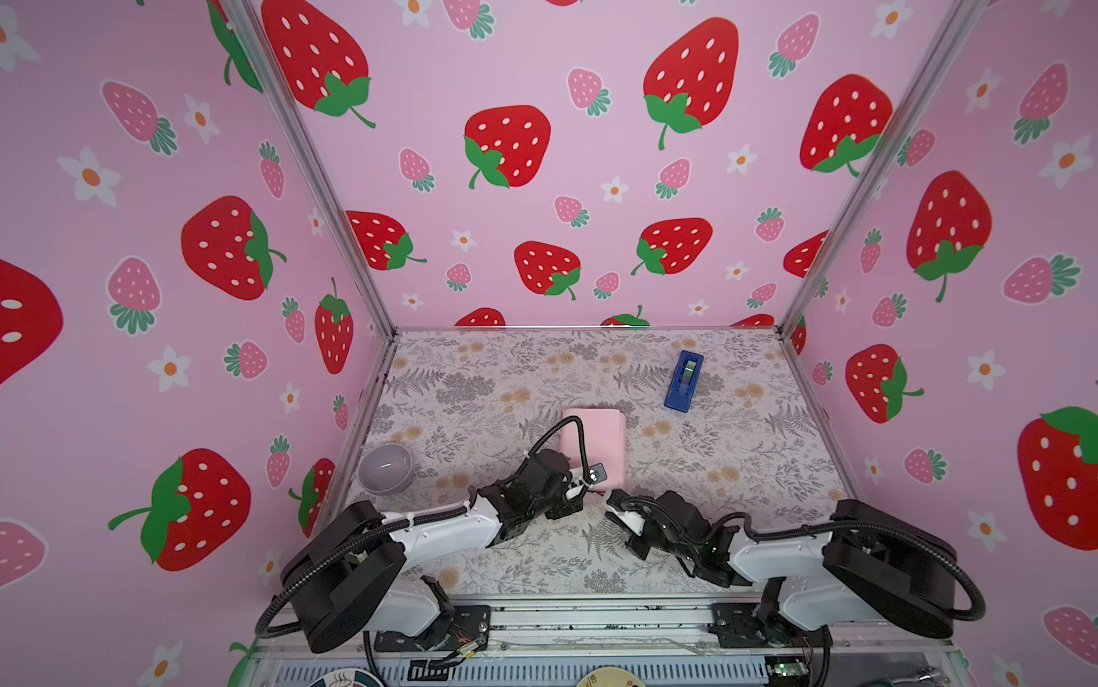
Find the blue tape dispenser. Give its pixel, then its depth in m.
(683, 382), 1.048 m
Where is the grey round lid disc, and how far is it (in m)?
(382, 469), 0.934 m
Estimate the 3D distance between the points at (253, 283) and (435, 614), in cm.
63.9
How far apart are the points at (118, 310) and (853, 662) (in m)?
1.227
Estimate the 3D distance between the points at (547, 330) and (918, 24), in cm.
97.3
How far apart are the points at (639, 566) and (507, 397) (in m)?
0.507
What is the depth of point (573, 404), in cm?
107.3
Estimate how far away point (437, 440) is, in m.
1.007
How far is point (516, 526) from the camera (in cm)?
63.3
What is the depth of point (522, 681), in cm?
70.8
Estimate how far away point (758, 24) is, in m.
0.734
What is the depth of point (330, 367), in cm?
98.4
